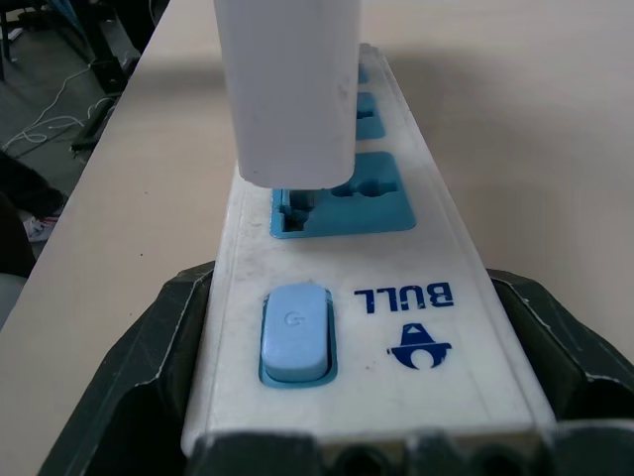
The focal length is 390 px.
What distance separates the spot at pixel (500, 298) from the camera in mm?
The camera is 77 mm from the spot at pixel (500, 298).
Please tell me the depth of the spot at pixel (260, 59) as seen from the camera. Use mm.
Somewhere near 60 mm.
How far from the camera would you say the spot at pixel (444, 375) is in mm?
Estimated at 61 mm.
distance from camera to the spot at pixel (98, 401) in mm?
I'd say 58 mm.
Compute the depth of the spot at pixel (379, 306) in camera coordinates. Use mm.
I'd estimate 69 mm.
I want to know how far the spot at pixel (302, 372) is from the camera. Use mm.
The spot at pixel (302, 372) sits about 61 mm away.
